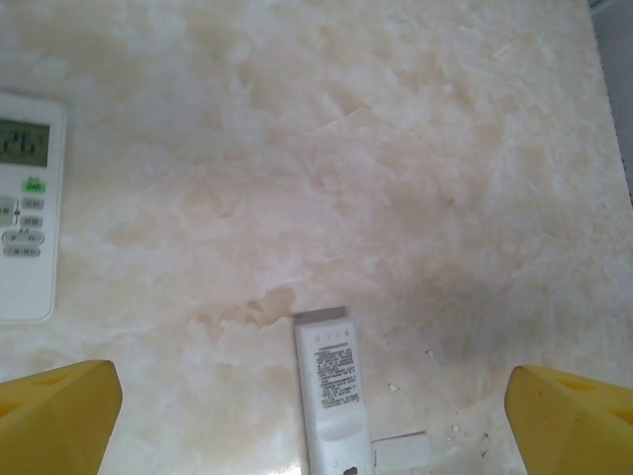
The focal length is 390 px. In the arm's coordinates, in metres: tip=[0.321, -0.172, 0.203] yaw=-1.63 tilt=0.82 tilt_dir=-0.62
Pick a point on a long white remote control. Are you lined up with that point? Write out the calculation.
Long white remote control: pixel (32, 123)
Where the gripper would land if it went straight down: (170, 345)
Offset right in the image ≈ -0.092 m
Offset up in the image ≈ 0.129 m
Image right, in the arm's axes = (cos(yaw), sin(yaw)) = (cos(-1.63), sin(-1.63)) = (-0.059, -0.998)
Image up, in the arm's axes = (-sin(yaw), cos(yaw)) = (0.998, -0.059)
Move = offset right · image right + offset up · image up = -0.092 · (-0.059, -0.998) + 0.129 · (0.998, -0.059) = (0.134, 0.084) m
Goal = tip + move = (0.321, -0.172) + (0.134, 0.084) = (0.455, -0.088) m
Distance to move = √(0.134² + 0.084²) = 0.158 m
Lined up (within 0.02 m)? 0.158 ≥ 0.02, so no
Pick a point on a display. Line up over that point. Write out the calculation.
Display: pixel (23, 141)
Where the gripper would land if it went straight down: (170, 345)
Offset right in the image ≈ -0.094 m
Offset up in the image ≈ 0.118 m
Image right, in the arm's axes = (cos(yaw), sin(yaw)) = (cos(-1.63), sin(-1.63)) = (-0.059, -0.998)
Image up, in the arm's axes = (-sin(yaw), cos(yaw)) = (0.998, -0.059)
Move = offset right · image right + offset up · image up = -0.094 · (-0.059, -0.998) + 0.118 · (0.998, -0.059) = (0.123, 0.087) m
Goal = tip + move = (0.321, -0.172) + (0.123, 0.087) = (0.444, -0.085) m
Distance to move = √(0.123² + 0.087²) = 0.151 m
Lined up to begin with (within 0.02 m)? 0.151 ≥ 0.02, so no
